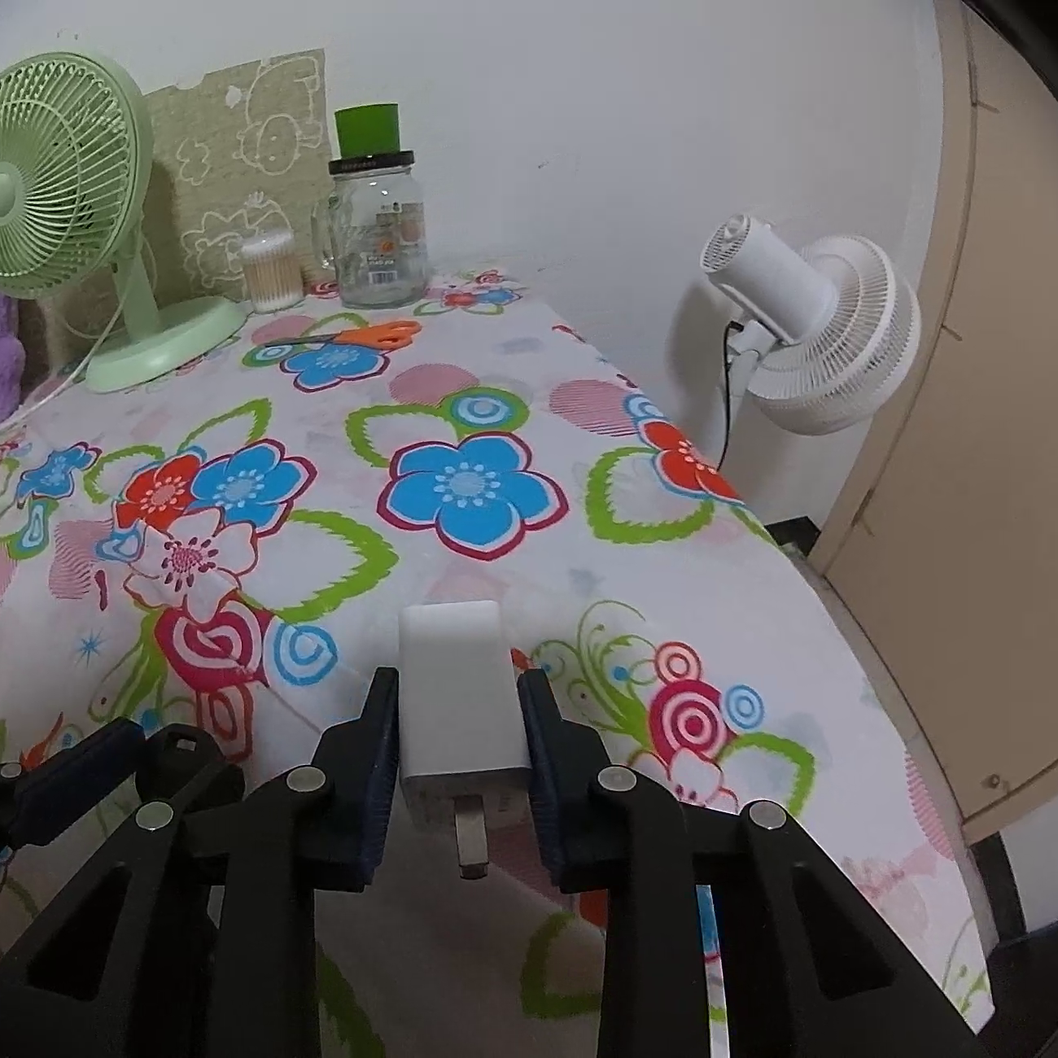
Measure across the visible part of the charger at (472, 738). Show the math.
Actual size ≈ 2.5 cm
Opposite edges: (400, 740), (525, 738)
Size in the image = sqrt((525 - 400)^2 + (740 - 738)^2) = 125 px
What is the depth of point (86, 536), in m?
0.212
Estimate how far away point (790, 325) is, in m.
0.437
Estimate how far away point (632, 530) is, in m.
0.197
